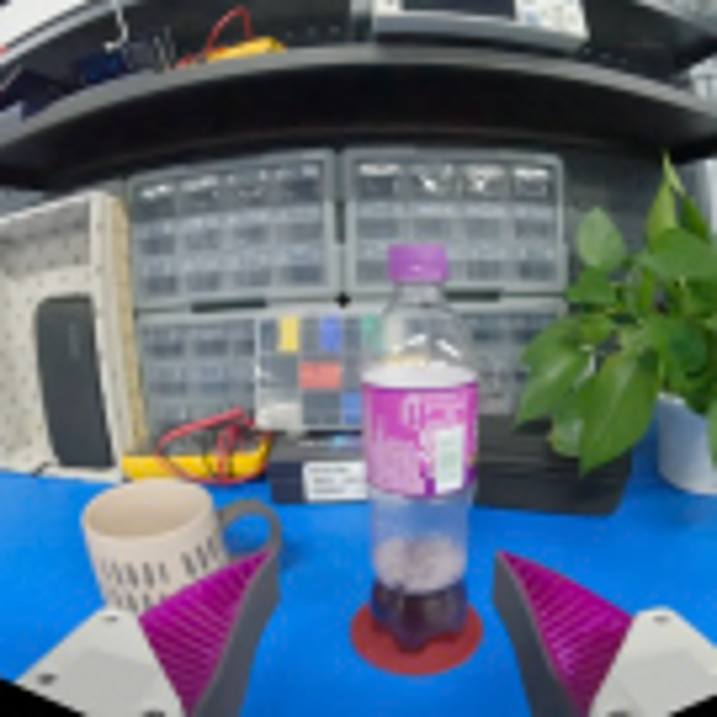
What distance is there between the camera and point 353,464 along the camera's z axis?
1.470 ft

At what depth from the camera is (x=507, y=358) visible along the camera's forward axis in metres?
0.562

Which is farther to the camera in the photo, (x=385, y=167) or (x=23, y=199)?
(x=23, y=199)

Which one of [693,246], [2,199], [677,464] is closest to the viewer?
[693,246]

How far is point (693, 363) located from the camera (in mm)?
293

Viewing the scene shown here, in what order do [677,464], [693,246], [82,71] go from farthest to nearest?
[82,71], [677,464], [693,246]

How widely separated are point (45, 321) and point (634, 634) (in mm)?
602

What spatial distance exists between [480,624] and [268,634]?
0.469ft

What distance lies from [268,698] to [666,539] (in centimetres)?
35.3

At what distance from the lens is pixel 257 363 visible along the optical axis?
51.7cm

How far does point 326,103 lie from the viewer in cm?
50.4

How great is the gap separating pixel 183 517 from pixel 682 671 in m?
0.326

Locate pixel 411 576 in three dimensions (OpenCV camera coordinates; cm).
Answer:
(2.8, 11.9, 23.4)

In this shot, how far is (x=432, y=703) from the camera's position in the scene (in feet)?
0.672

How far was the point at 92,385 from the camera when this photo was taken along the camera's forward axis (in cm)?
48.6

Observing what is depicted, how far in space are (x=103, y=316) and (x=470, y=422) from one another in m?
0.432

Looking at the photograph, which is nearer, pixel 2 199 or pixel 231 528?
pixel 231 528

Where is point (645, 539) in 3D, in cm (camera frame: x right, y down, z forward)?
(25.7, 16.1, 33.6)

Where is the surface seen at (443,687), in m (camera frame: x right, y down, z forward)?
(0.047, 0.191, 0.217)

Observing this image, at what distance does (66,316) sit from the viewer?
1.532 ft

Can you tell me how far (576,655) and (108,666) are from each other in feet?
0.349

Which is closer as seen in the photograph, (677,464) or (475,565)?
(475,565)

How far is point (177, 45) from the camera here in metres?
0.594
